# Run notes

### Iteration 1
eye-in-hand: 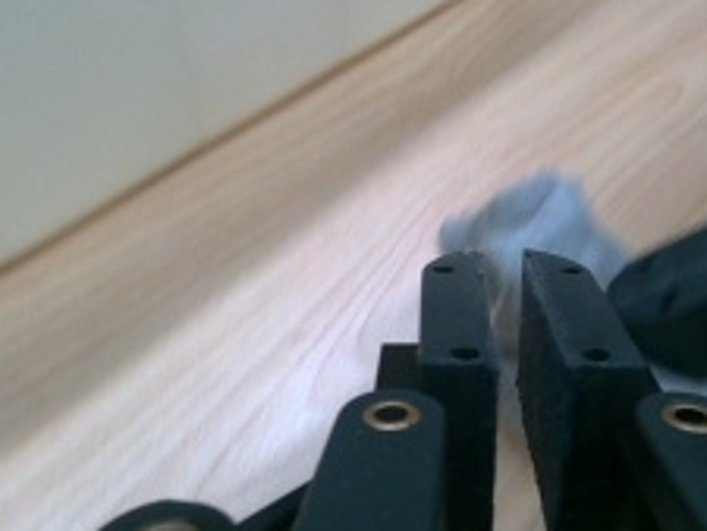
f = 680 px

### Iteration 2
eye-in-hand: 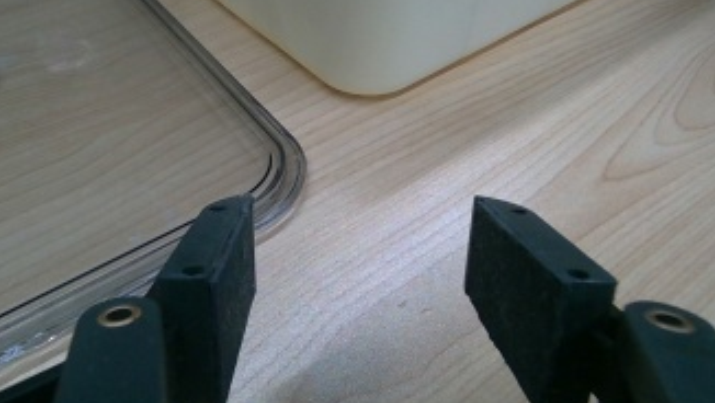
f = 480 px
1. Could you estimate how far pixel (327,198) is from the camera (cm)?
Estimated at 16.2 centimetres.
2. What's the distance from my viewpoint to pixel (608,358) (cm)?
It's about 7.0 centimetres away.
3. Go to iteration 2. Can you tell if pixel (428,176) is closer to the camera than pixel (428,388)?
No
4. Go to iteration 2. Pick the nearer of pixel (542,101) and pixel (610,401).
Looks like pixel (610,401).
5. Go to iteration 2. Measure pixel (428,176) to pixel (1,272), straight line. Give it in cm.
I get 14.2 centimetres.
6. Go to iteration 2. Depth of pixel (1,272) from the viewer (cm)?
That's 13.6 centimetres.
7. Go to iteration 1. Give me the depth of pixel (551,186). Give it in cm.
Its depth is about 12.5 centimetres.
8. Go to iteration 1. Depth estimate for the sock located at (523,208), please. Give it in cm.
12.4 centimetres.
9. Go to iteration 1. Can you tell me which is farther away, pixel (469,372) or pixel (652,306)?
Pixel (652,306) lies farther out.
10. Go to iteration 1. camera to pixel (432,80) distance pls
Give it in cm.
22.6 centimetres or so.
